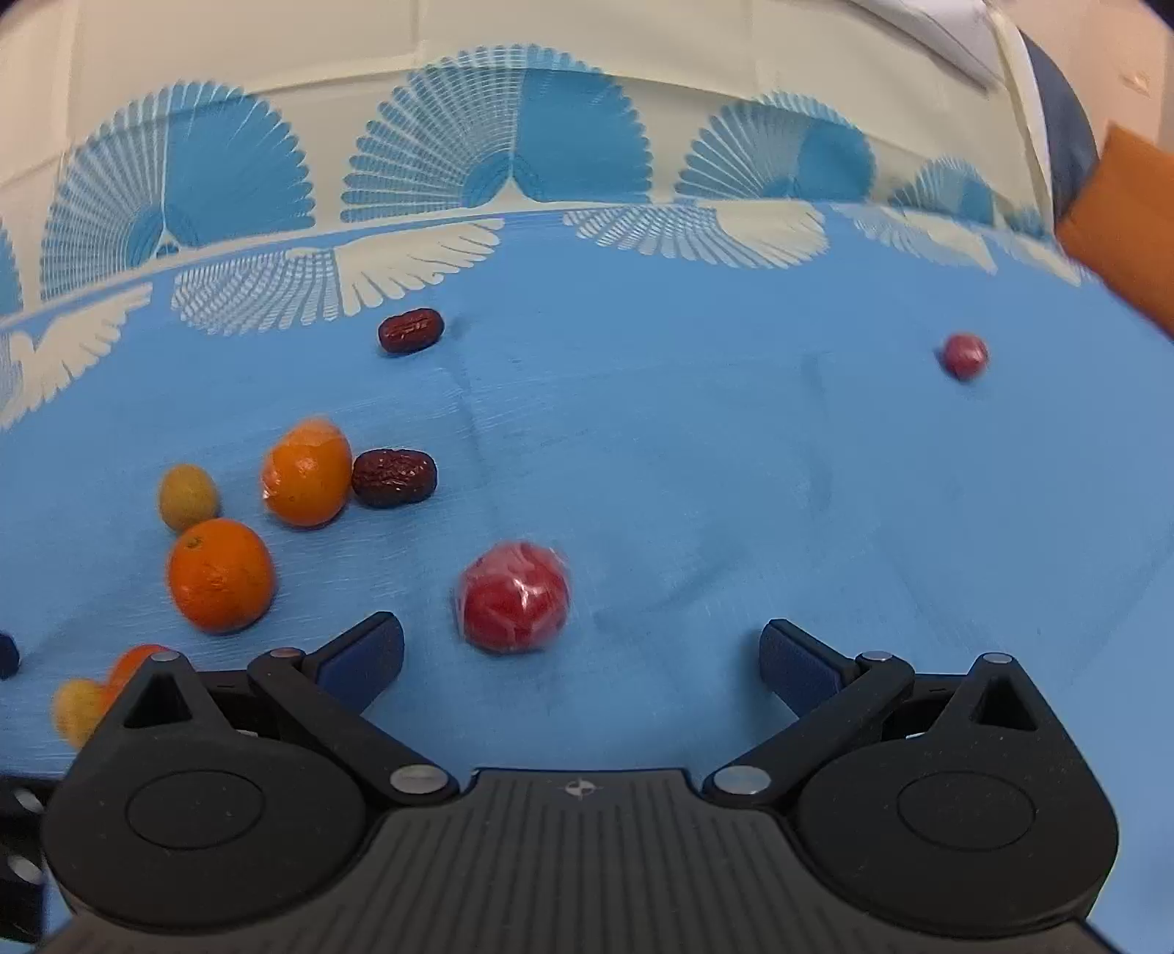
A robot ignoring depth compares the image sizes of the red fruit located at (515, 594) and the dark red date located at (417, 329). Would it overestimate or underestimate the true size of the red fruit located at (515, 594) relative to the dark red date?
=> overestimate
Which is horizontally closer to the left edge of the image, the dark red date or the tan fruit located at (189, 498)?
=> the tan fruit
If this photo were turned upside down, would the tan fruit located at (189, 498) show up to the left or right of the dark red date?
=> right
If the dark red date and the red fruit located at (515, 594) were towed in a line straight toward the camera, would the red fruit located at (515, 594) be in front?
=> yes
